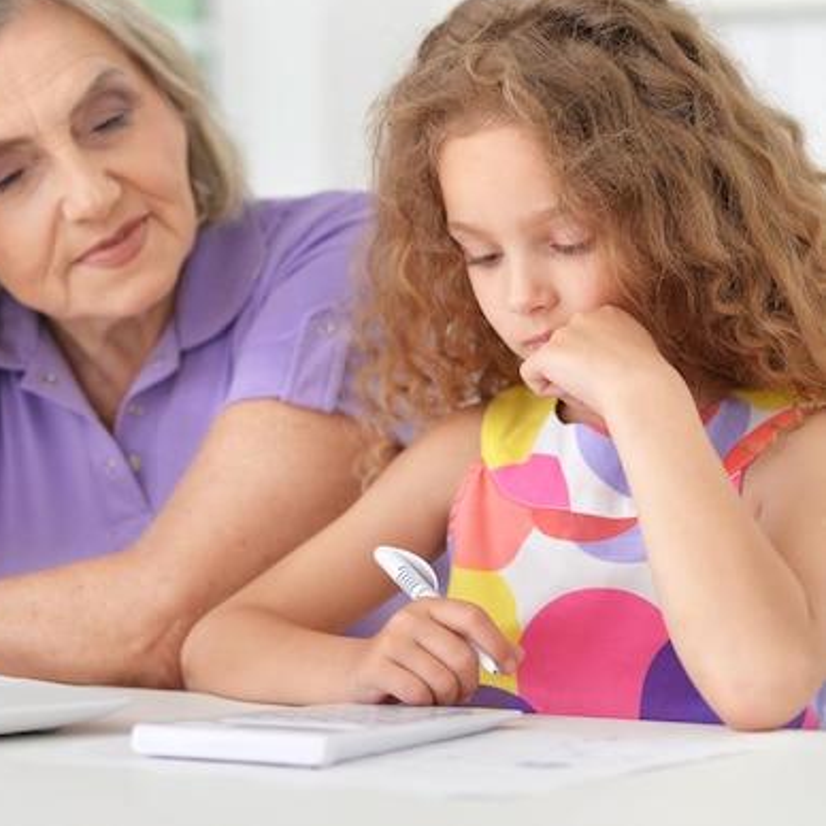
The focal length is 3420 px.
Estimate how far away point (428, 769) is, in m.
1.414
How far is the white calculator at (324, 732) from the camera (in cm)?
143.2
